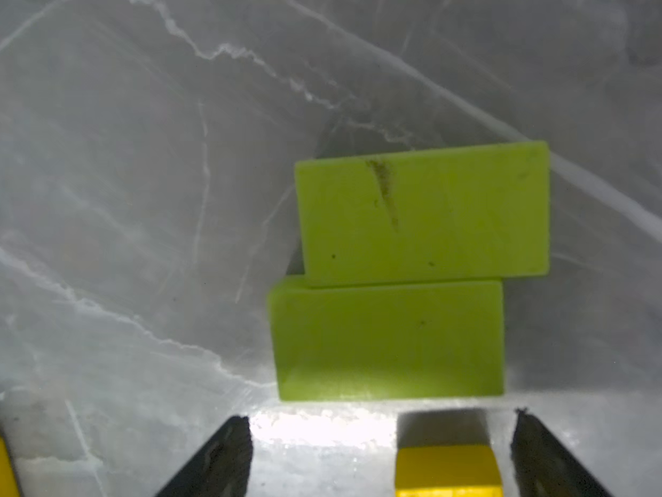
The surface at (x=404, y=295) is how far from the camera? about 3.5 in
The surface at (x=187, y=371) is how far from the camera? about 4.8 in
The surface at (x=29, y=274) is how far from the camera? about 4.9 in
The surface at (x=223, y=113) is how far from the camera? about 4.1 in
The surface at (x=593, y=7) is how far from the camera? about 3.3 in
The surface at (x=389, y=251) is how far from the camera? about 3.5 in
